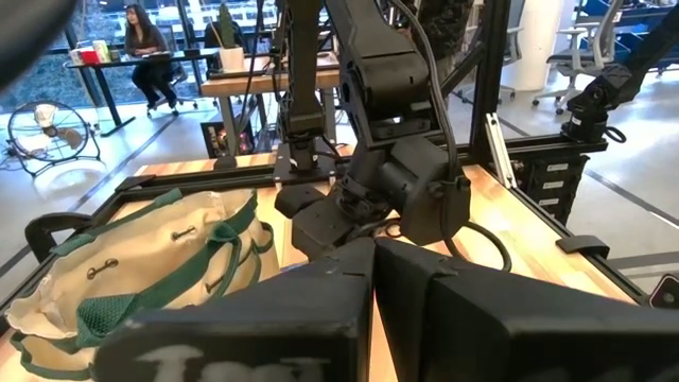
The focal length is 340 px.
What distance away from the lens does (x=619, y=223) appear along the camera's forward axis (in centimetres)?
187.7

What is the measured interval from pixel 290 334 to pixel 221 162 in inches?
31.43

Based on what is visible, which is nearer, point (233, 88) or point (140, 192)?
point (140, 192)

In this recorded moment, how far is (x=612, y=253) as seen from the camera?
1.67 meters

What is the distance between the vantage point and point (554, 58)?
3.49 m

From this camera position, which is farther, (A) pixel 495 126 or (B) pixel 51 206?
(B) pixel 51 206

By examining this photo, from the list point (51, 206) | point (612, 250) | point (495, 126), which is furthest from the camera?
point (51, 206)

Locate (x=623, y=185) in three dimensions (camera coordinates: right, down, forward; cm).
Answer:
(184.4, -6.0, 222.5)

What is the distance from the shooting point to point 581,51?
132.39 inches

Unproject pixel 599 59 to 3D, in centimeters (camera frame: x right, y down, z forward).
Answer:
(238.5, -124.1, 313.8)

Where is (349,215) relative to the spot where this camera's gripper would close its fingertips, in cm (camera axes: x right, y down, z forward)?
(-0.3, 0.2, 22.4)

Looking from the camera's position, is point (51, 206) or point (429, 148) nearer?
point (429, 148)

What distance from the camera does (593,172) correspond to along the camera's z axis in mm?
2399

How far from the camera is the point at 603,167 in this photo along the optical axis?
8.096 feet

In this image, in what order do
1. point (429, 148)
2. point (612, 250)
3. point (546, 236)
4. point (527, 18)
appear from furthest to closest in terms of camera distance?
point (527, 18) > point (612, 250) > point (546, 236) > point (429, 148)

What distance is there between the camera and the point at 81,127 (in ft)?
11.13

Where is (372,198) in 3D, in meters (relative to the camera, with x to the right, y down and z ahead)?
(0.029, 0.004, 0.321)

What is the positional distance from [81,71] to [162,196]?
452.0 centimetres

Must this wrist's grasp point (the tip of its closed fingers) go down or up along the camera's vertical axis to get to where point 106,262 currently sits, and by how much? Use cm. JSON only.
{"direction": "down", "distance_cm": 4.2}

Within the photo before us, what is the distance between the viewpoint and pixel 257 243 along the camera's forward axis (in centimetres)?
35.1

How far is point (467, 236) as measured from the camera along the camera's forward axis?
1.662 ft

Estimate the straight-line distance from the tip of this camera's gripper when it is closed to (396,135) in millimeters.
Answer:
204

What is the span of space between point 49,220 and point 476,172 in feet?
2.50

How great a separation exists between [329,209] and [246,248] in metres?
0.09

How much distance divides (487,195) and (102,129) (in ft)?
14.65

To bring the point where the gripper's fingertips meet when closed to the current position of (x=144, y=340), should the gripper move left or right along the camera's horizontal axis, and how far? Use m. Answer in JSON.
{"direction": "left", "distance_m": 0.030}

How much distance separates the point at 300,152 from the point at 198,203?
1.063 ft
